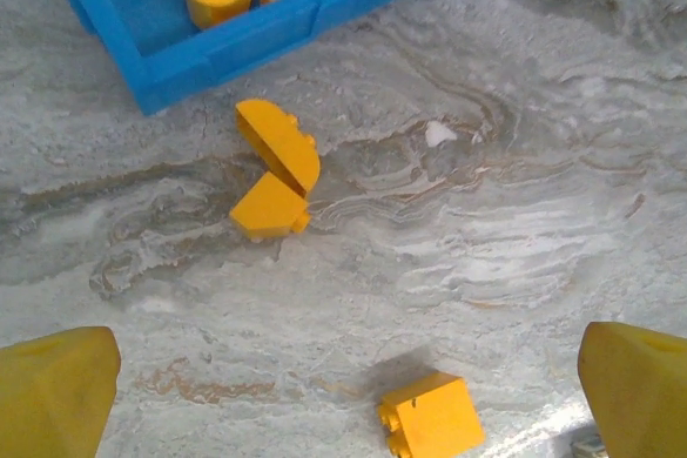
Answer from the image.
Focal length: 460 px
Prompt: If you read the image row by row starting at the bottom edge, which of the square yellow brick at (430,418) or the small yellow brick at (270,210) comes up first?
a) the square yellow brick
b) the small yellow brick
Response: a

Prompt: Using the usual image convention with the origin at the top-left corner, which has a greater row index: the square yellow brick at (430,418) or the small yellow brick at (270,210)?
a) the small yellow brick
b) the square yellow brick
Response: b

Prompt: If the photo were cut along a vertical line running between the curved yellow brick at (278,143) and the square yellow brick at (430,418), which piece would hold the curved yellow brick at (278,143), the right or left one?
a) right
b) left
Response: b

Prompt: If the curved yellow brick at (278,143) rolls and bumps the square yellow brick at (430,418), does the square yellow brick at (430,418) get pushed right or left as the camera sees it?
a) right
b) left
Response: a

